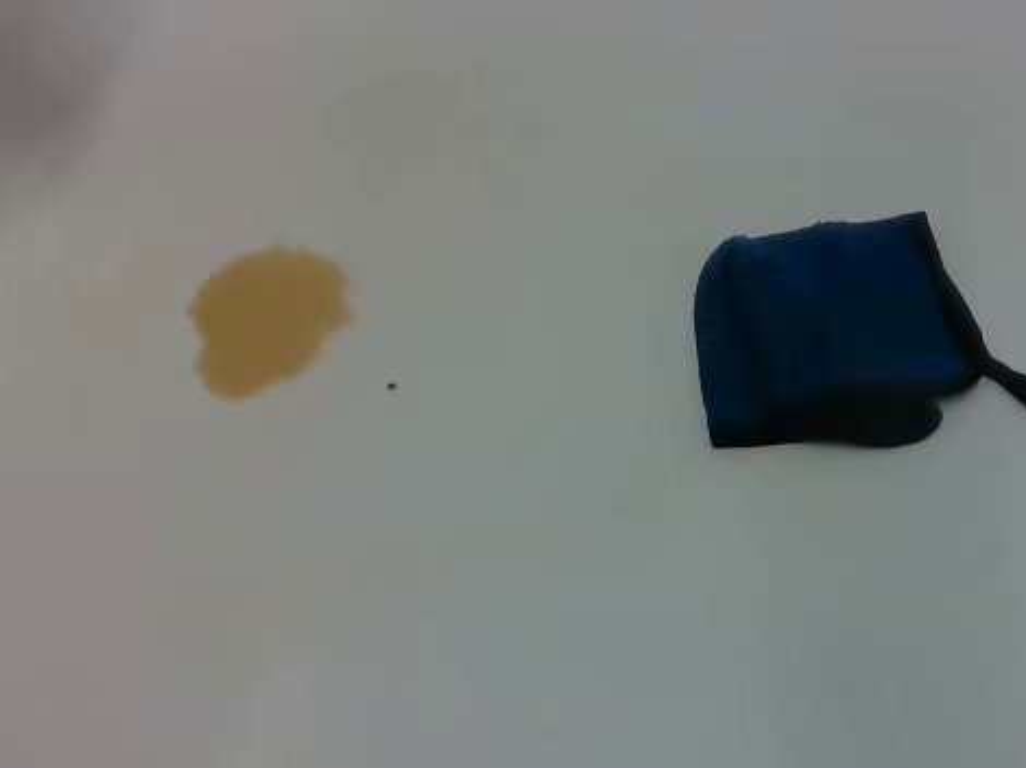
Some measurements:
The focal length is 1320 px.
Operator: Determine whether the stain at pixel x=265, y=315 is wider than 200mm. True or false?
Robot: false
